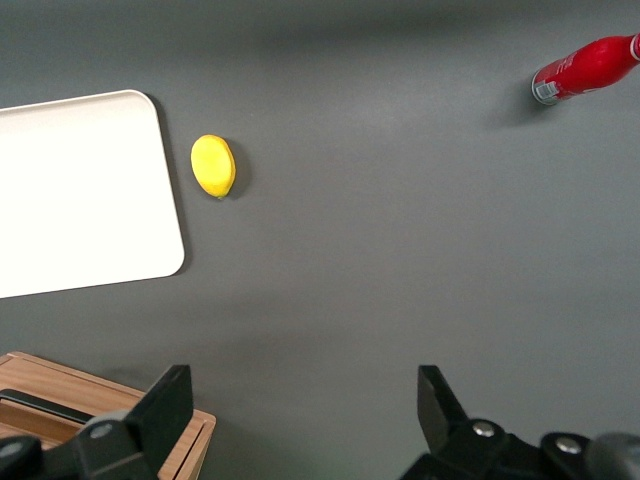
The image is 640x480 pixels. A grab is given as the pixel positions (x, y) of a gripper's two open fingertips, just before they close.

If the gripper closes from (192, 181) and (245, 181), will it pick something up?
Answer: Yes

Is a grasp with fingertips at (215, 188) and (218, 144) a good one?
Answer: No

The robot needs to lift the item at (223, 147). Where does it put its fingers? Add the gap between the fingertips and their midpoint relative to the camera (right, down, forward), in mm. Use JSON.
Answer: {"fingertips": [[216, 198], [217, 134]], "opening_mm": 90, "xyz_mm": [-153, -104, 547]}

